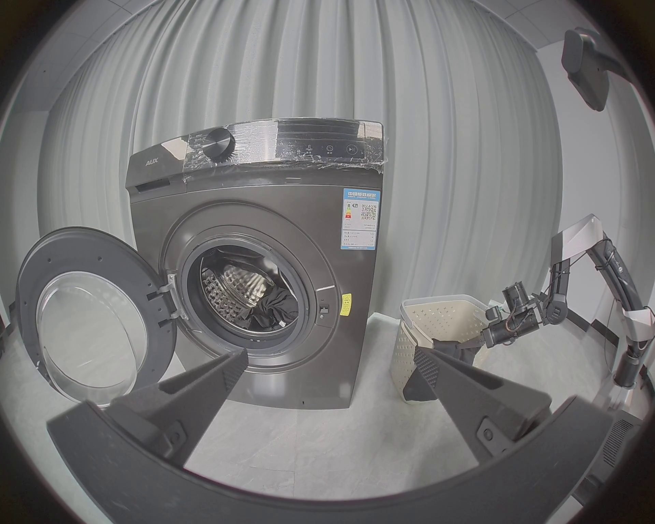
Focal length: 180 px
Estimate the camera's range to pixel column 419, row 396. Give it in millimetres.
About 449 mm from the camera.

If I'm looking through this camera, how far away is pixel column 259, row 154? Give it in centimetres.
The camera is 25.9 cm from pixel column 259, row 154.

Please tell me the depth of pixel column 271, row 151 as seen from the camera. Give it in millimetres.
Pixel column 271, row 151 sits about 259 mm away.

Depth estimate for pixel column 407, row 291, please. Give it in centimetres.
98.1 cm, roughly.

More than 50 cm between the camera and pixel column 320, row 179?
nope

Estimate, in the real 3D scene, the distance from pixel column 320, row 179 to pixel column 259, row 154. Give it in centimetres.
I'd say 11.3 cm.

